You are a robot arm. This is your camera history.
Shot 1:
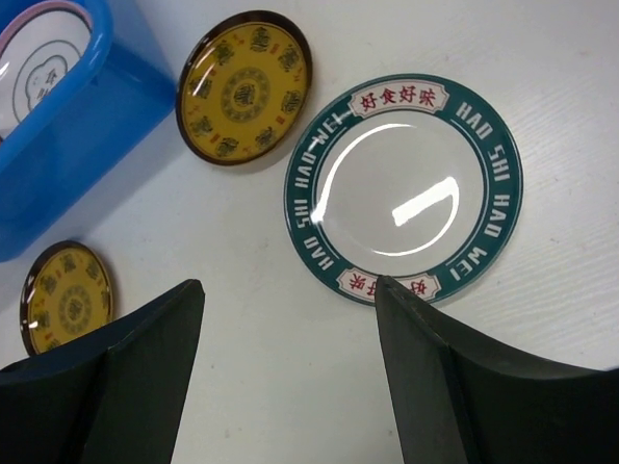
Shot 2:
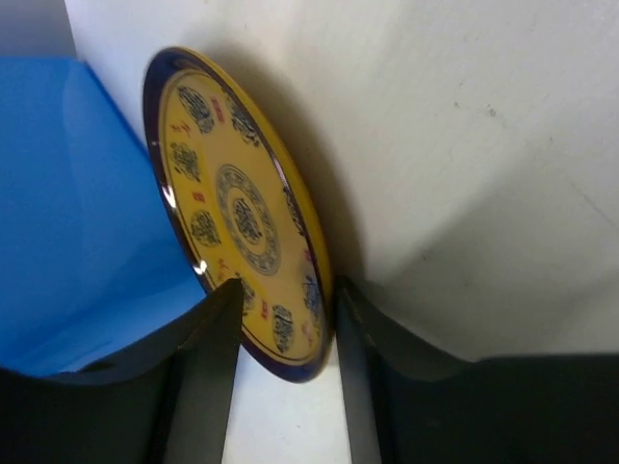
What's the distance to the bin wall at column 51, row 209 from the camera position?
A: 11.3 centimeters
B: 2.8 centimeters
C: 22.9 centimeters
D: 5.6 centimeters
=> C
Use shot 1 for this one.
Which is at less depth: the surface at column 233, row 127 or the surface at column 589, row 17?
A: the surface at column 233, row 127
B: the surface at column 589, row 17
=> B
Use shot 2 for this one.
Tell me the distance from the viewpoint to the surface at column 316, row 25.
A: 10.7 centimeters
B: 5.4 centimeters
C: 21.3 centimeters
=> A
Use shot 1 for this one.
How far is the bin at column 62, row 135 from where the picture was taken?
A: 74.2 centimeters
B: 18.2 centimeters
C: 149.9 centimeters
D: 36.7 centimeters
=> D
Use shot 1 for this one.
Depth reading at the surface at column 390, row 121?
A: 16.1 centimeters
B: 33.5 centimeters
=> B
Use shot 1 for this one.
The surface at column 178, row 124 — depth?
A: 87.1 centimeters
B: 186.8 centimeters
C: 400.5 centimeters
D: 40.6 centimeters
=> D
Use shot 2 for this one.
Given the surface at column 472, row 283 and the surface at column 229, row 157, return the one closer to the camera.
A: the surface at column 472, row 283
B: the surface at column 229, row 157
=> A
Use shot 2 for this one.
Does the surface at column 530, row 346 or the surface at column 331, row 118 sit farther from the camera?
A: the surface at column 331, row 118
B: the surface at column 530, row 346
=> A
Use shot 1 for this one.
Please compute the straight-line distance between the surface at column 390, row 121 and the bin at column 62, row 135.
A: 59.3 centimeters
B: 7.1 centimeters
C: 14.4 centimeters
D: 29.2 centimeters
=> D
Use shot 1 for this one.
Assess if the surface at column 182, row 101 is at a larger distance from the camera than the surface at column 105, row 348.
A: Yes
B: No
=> A
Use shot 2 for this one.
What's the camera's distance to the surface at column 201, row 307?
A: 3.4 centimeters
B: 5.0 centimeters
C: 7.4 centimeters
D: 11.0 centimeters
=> D
